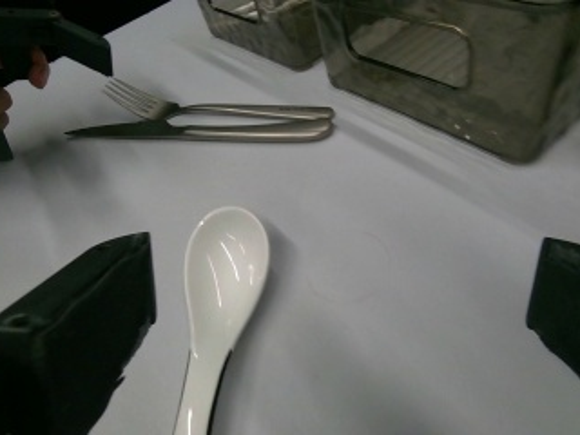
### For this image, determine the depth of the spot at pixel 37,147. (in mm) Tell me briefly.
Around 342 mm.

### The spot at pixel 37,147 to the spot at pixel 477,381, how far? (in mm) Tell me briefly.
Around 369 mm, point to point.

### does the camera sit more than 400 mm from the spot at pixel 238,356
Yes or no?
No.

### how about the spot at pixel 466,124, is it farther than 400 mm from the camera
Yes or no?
No.

